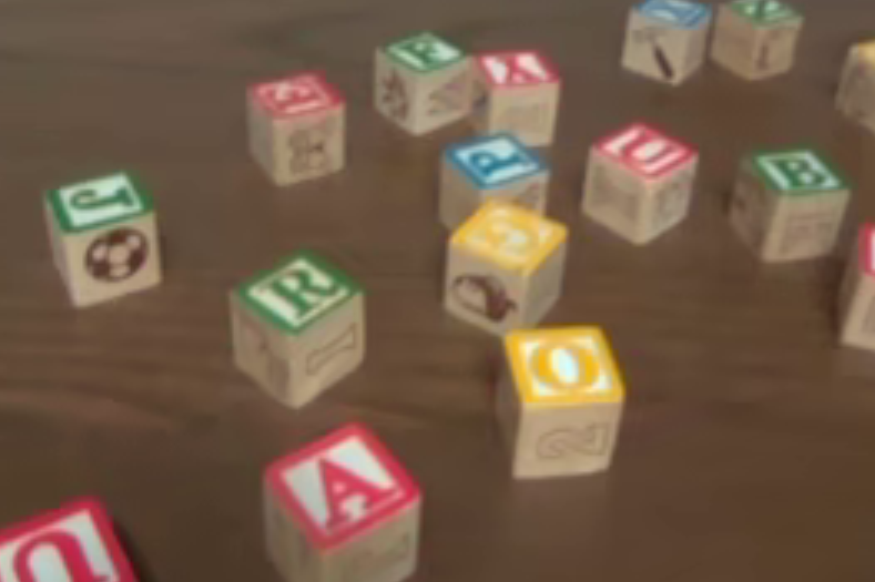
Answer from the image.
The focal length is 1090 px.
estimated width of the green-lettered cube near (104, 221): 0.032 m
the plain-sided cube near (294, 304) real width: 0.046 m
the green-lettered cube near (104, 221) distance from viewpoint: 0.349 m
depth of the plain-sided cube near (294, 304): 0.323 m
